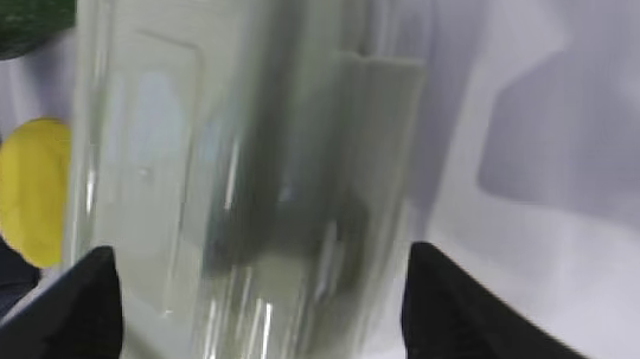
Distance from the fingertips to the lunch box located at (238, 172): 2.4 cm.
